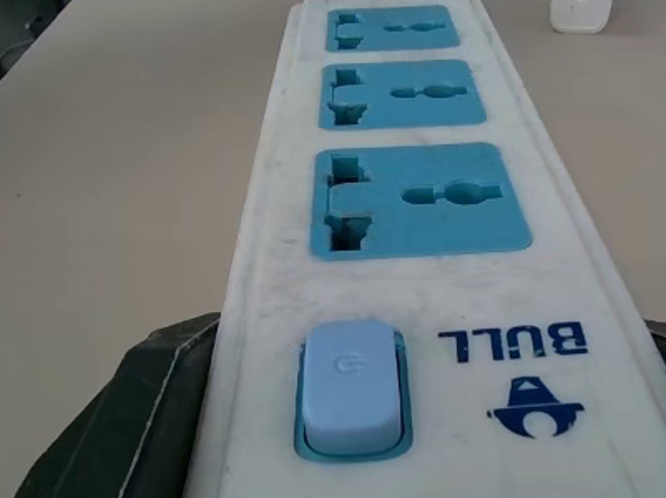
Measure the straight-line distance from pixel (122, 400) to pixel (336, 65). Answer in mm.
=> 106 mm
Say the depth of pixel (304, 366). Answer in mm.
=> 73 mm
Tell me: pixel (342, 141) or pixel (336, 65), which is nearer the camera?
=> pixel (342, 141)
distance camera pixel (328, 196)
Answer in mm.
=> 111 mm
